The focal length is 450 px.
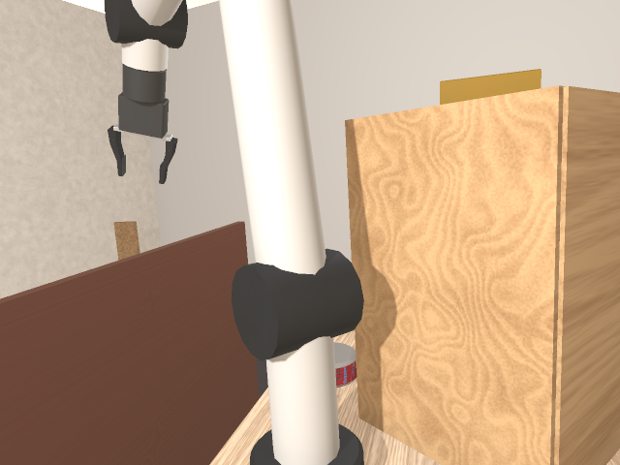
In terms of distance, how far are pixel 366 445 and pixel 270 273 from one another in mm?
249

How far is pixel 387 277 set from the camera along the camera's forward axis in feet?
1.56

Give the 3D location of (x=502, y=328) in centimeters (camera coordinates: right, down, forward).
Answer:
(16.2, 8.1, 38.1)

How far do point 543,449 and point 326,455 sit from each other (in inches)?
7.16

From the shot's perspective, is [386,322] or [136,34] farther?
[136,34]

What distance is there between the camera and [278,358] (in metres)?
0.40

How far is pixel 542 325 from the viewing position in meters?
0.35

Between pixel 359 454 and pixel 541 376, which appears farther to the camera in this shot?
pixel 359 454

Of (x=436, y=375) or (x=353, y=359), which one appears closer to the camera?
(x=436, y=375)

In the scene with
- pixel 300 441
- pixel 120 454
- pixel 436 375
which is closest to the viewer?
pixel 300 441

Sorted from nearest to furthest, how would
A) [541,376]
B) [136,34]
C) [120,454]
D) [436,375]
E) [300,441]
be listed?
[541,376] → [300,441] → [436,375] → [136,34] → [120,454]

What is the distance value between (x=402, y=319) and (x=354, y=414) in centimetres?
16.4

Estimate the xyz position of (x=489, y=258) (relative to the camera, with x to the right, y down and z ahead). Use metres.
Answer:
(0.151, 0.022, 0.380)

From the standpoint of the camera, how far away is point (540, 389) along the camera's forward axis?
0.36m

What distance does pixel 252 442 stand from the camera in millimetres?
510

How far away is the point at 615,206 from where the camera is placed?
1.307 ft

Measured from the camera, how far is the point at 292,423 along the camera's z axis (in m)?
0.40

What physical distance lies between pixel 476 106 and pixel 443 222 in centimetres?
10.4

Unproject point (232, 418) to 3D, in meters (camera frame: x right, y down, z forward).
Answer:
(-0.187, 0.445, 1.083)

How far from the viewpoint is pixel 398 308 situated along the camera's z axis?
18.48 inches

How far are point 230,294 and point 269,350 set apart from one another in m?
0.73

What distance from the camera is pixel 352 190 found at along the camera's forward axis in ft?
1.64

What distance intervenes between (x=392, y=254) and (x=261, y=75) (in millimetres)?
218
